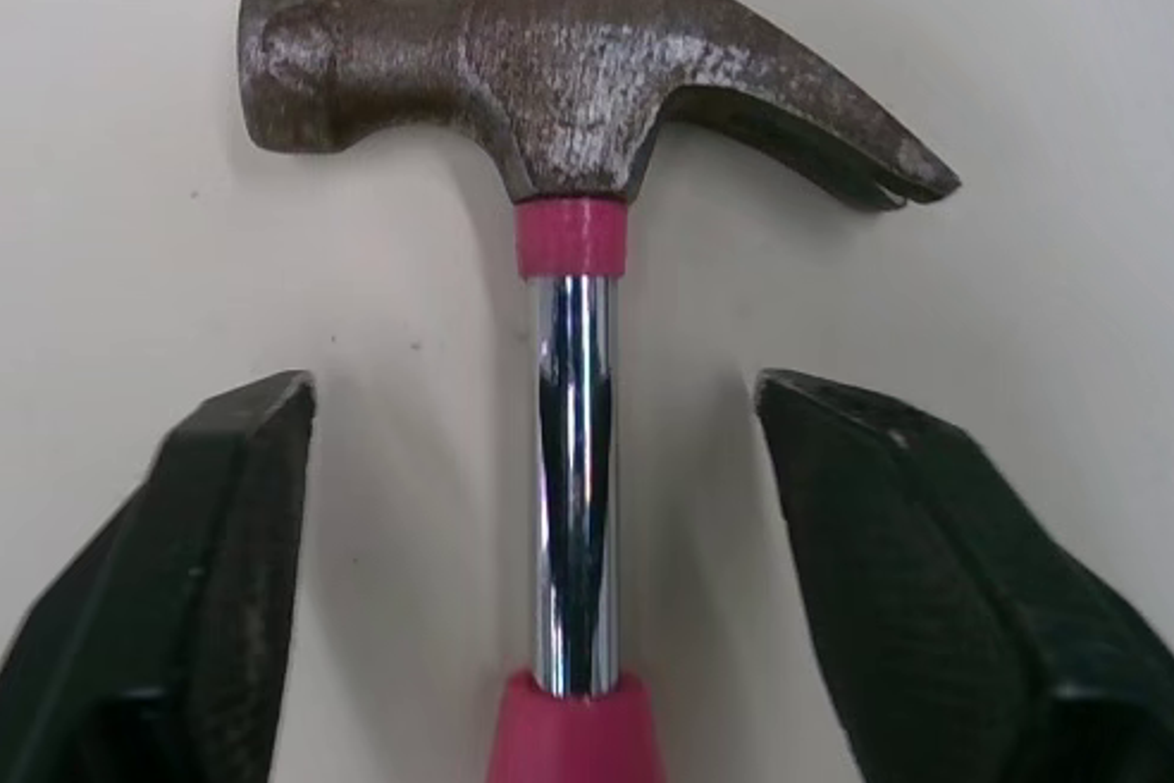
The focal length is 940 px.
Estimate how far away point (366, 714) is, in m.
0.109
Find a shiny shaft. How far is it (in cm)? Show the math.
Position in the image: (576, 309)
Edges: (572, 277), (577, 695)
Size in pixels = √((577 - 572)² + (695 - 277)²) = 418 px
Real size ≈ 4.6 cm
Depth = focal length · real size / size in pixels = 940 · 4.6 / 418 = 10.3 cm
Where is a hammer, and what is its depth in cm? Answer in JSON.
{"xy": [554, 53], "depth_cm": 10.0}
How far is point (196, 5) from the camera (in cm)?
11.4
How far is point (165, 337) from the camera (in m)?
0.114
